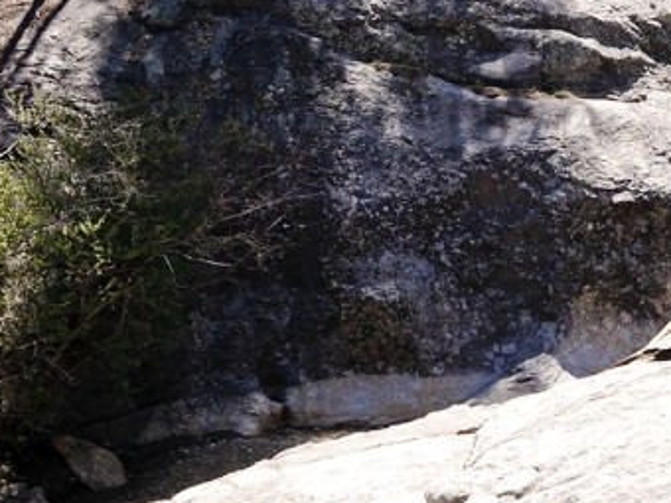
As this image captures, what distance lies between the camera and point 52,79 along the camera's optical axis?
53.6ft

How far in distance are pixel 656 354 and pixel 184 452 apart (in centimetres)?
551

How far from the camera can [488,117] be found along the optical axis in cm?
1554

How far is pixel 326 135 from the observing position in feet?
50.9

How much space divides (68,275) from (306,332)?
271cm

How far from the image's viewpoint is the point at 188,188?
560 inches

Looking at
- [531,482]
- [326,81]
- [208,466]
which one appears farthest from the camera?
[326,81]

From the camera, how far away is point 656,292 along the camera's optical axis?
14037mm

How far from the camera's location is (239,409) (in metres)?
13.8

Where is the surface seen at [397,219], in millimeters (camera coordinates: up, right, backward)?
(380, 751, -14907)

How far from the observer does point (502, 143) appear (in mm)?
15233

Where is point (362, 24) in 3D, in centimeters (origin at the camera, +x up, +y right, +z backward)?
(302, 36, -1657)

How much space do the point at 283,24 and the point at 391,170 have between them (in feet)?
9.21

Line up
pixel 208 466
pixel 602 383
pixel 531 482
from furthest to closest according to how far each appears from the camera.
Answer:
pixel 208 466 > pixel 602 383 > pixel 531 482

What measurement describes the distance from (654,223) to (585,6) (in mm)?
3747

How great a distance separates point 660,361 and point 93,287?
20.4 ft

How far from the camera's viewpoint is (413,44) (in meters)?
16.4

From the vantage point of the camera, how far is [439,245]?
48.3ft

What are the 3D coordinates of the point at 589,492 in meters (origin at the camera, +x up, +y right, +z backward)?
(-1.43, 1.50, -7.31)

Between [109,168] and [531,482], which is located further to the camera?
[109,168]

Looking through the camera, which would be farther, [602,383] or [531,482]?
[602,383]

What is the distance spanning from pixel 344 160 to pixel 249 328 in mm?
2414

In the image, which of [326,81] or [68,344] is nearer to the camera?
[68,344]
